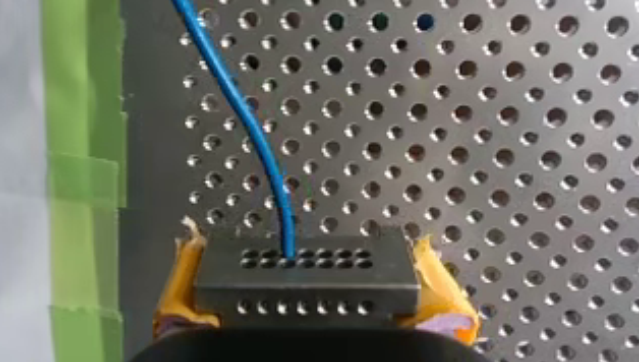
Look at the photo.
Work out whether the surface at (263, 277) or the surface at (434, 188) is the more distant one.
surface at (434, 188)

Would you say the surface at (102, 92) lies more than 50 cm from where the camera is? (yes/no)
no

For the log: distance between the surface at (355, 257) and the surface at (102, 92) (cm)?
23

How far off is the surface at (617, 293) from whoever took this picture (cm)?
30

closest to cam between the surface at (33, 137) and the surface at (355, 257)?
surface at (355, 257)

Give an estimate of the distance between the surface at (263, 277) and the surface at (33, 137). Measure in cm.
25

depth from camera for the surface at (558, 84)
Measure in cm.
28

